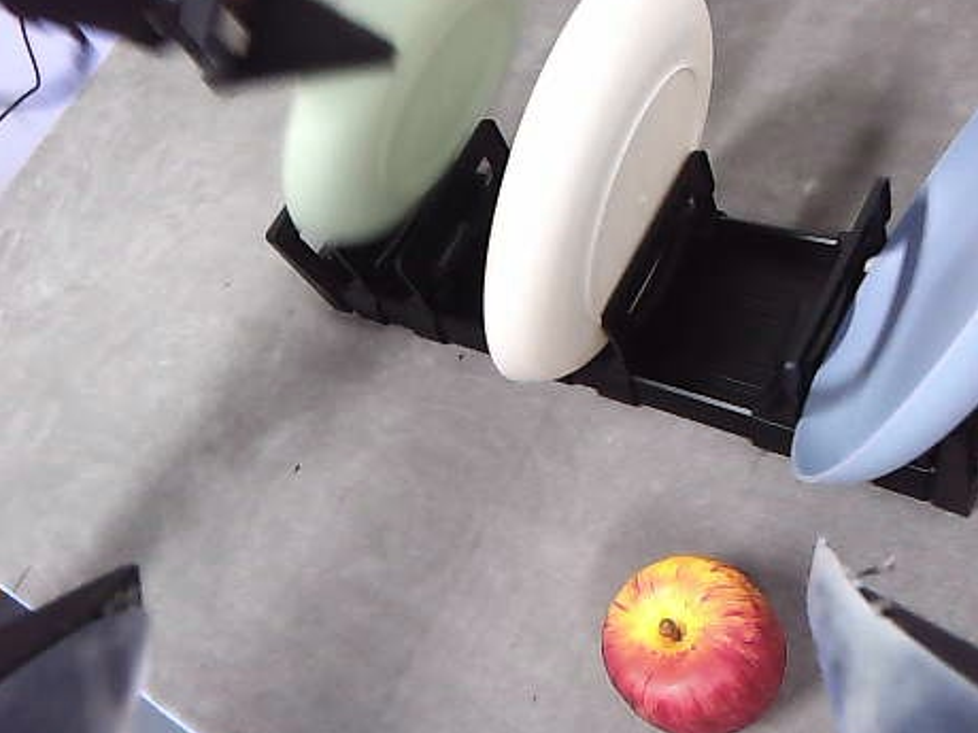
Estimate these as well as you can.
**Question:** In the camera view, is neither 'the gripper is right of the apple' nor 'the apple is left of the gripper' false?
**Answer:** no

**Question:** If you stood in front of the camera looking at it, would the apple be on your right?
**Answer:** no

